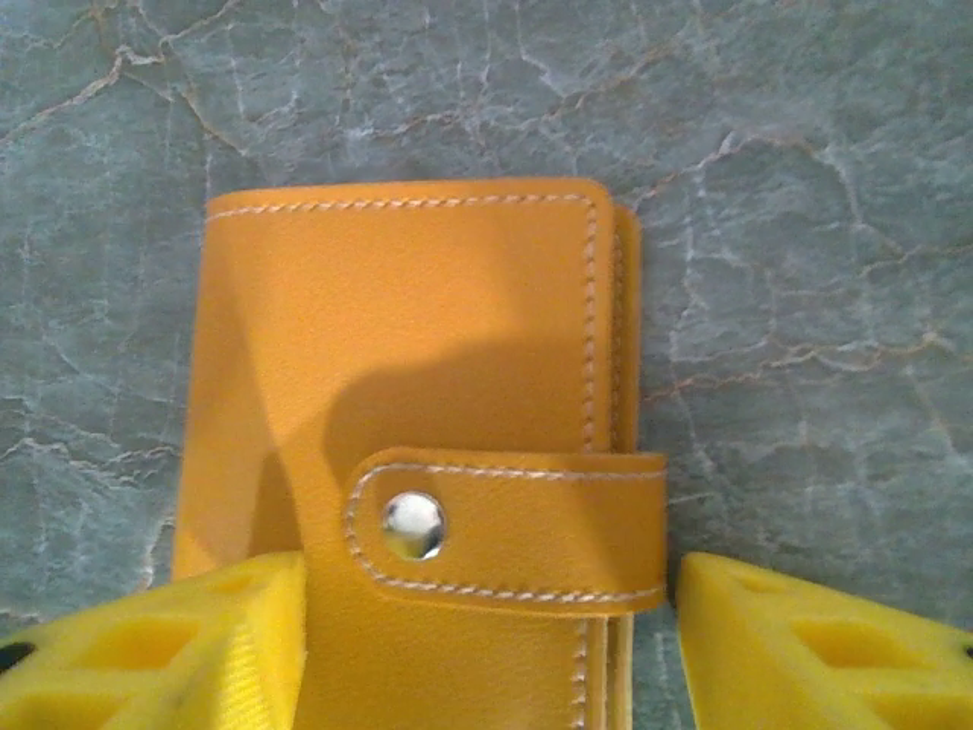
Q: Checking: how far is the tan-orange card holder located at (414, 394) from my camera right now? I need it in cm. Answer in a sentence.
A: The range from the camera to the tan-orange card holder located at (414, 394) is 9 cm.
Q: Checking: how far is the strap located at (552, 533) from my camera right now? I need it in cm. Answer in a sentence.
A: The range from the camera to the strap located at (552, 533) is 8 cm.
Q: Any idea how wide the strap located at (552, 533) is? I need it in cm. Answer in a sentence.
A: From the image, the width of the strap located at (552, 533) is estimated at 2 cm.
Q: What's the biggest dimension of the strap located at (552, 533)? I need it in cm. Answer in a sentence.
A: In real life, the strap located at (552, 533) is about 4 cm long.
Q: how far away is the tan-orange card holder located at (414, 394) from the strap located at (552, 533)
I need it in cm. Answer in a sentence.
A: As the crow flies, the strap located at (552, 533) to the tan-orange card holder located at (414, 394) is 3 cm.
